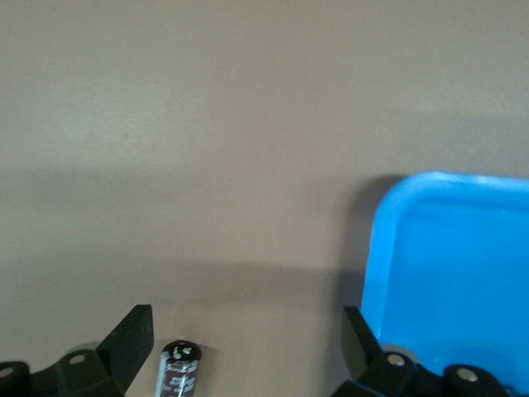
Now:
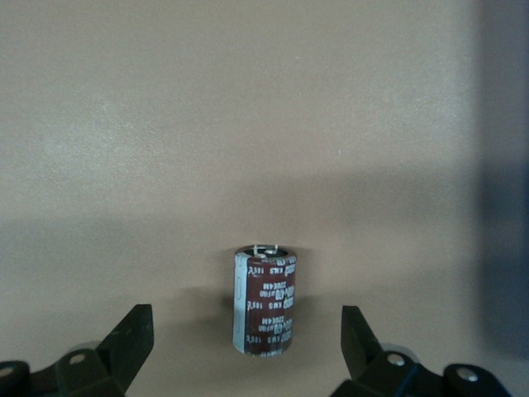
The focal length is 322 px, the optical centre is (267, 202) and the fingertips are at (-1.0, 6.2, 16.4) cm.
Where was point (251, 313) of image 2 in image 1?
[164, 392]
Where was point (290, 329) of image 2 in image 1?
out of view
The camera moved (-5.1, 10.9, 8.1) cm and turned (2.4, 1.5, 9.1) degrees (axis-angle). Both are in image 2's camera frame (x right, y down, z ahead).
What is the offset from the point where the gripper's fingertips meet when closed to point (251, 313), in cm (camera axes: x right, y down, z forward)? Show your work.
Same point in image 1: (164, 392)
Lens distortion: small
With the camera's turn undone = (164, 392) rotated by (-2.4, -1.5, -9.1) degrees = (185, 427)
Disparity in y = 427 - 313 = 114 px
Pixels from centre = 427 - 202 = 225 px
Depth = (focal length × move down - pixels from centre × move ahead) / disparity = (322 × 10.9 - 225 × 8.1) / 114 = (3509.8 - 1822.5) / 114 = 1687.3 / 114 = 14.8 cm
Right of the camera = (x - centre x) × depth / focal length = (251 - 267) × 14.8 / 322 = -0.7 cm
Down from the camera = (y - centre y) × depth / focal length = (313 - 202) × 14.8 / 322 = 5.1 cm
From the fingertips = (right, down, depth) - fingertips = (-0.7, 5.1, 14.8) - (-1.0, 6.2, 16.4) = (0.3, -1.1, -1.6) cm
If I closed now, would that point be between the fingertips? maybe
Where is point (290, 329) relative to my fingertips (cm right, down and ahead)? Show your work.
Same point in image 1: out of view, so can't triangulate
Depth by eye ≈ 15.1 cm
Right of the camera = (x - centre x) × depth / focal length = (290 - 267) × 15.1 / 322 = 1.1 cm
Down from the camera = (y - centre y) × depth / focal length = (329 - 202) × 15.1 / 322 = 6.0 cm
From the fingertips = (right, down, depth) - fingertips = (1.1, 6.0, 15.1) - (-1.0, 6.2, 16.4) = (2.1, -0.2, -1.3) cm
If I closed now, would that point be between the fingertips? maybe
